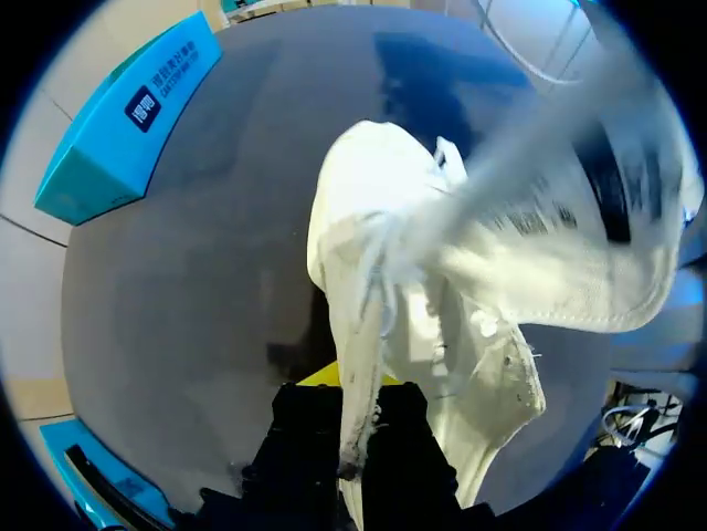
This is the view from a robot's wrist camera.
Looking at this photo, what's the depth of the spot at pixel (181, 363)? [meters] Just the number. 0.164
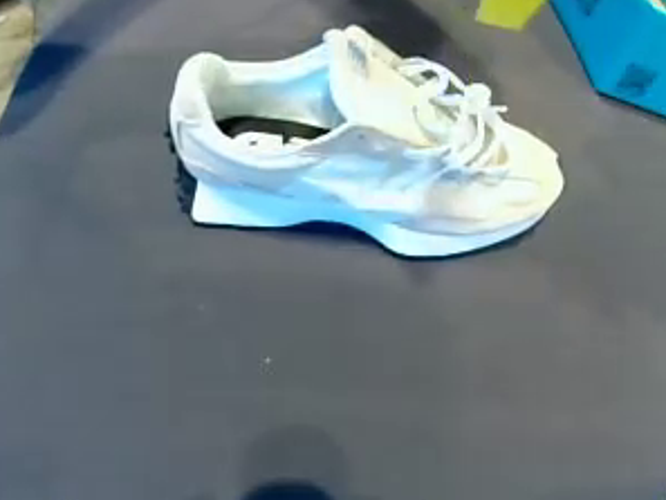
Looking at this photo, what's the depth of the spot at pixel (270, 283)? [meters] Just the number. 0.334
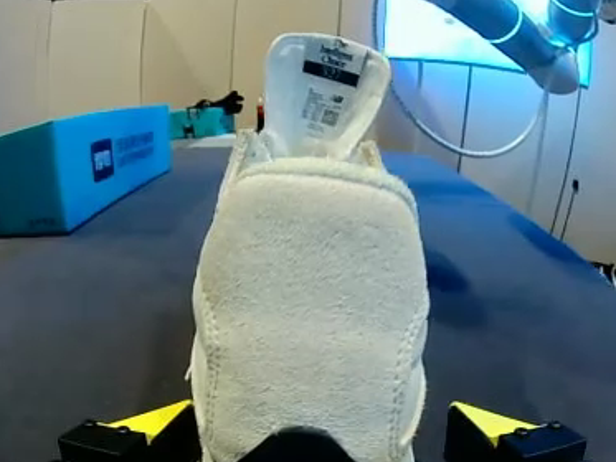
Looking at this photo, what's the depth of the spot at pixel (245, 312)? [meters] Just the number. 0.062
